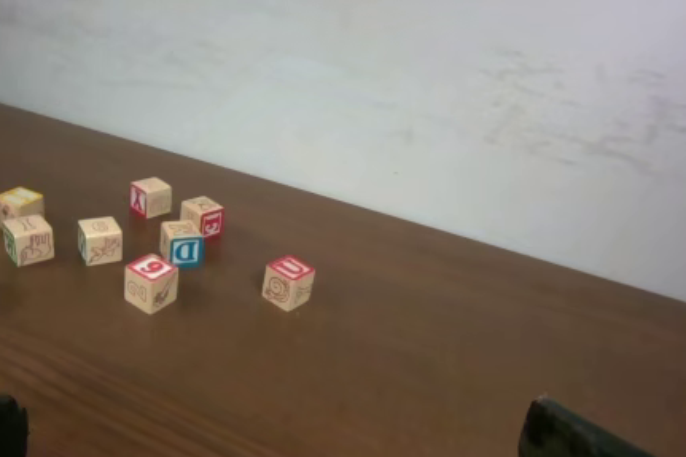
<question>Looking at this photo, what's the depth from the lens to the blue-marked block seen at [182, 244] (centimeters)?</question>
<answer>44.9</answer>
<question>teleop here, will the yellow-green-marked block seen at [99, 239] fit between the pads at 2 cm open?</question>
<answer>No</answer>
